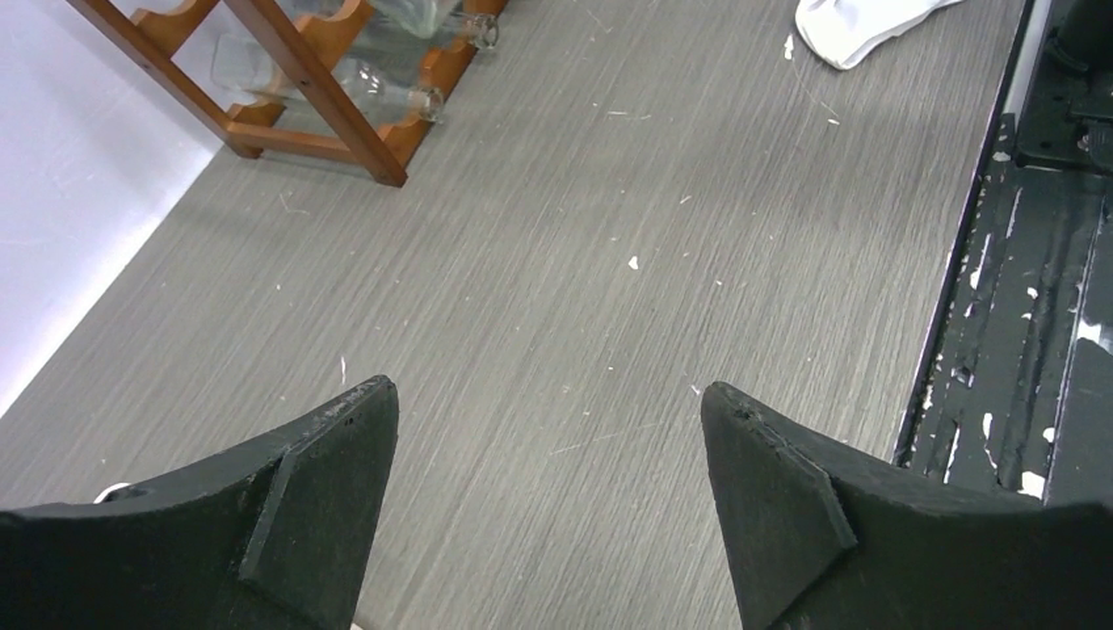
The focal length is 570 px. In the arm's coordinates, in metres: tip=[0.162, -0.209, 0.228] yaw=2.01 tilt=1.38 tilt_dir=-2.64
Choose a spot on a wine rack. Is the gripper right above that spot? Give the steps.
Wine rack: pixel (307, 42)
Spot straight below the gripper: (658, 518)
Error right in the picture ≈ -0.203 m
Error up in the picture ≈ 0.310 m
Picture right, in the arm's axes = (cos(yaw), sin(yaw)) = (cos(2.01), sin(2.01)) = (-0.425, 0.905)
Picture up, in the arm's axes = (-sin(yaw), cos(yaw)) = (-0.905, -0.425)
Move = error right × picture right + error up × picture up = -0.203 × (-0.425, 0.905) + 0.310 × (-0.905, -0.425) = (-0.194, -0.315) m
Target = tip + move = (0.162, -0.209) + (-0.194, -0.315) = (-0.032, -0.524) m
Distance to move = √((-0.194)² + (-0.315)²) = 0.370 m
Lined up (within 0.02 m)? 0.370 ≥ 0.02, so no
